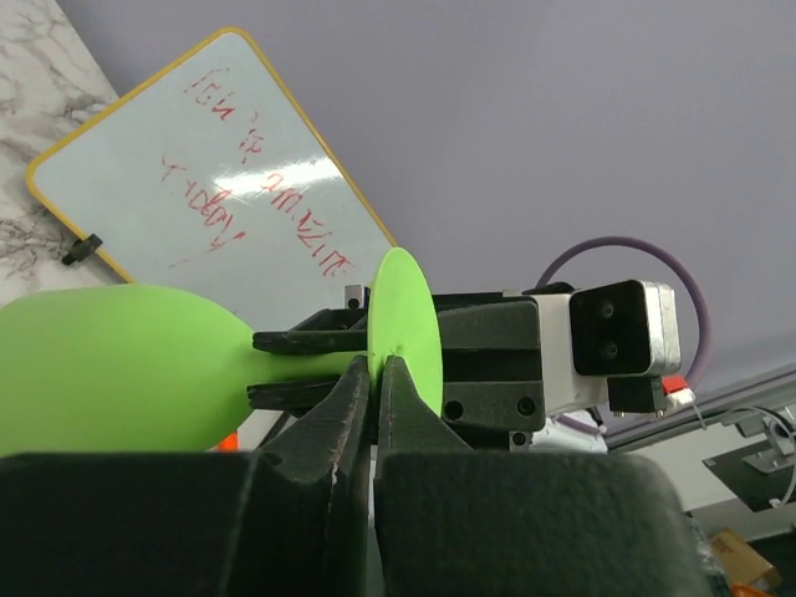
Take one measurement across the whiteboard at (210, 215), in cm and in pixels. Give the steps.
Actual size ≈ 27.9 cm
Edge pixels: (123, 277), (321, 138)
Size in pixels = √((321 − 123)² + (277 − 138)²) = 242 px
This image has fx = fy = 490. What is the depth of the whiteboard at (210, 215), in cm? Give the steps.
Depth = focal length × actual size ÷ size in pixels = 490 × 27.9 ÷ 242 = 56.5 cm
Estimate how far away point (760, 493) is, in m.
0.60
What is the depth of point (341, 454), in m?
0.08
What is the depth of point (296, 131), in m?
0.59
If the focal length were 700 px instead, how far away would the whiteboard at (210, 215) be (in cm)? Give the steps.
Depth = focal length × actual size ÷ size in pixels = 700 × 27.9 ÷ 242 = 80.7 cm
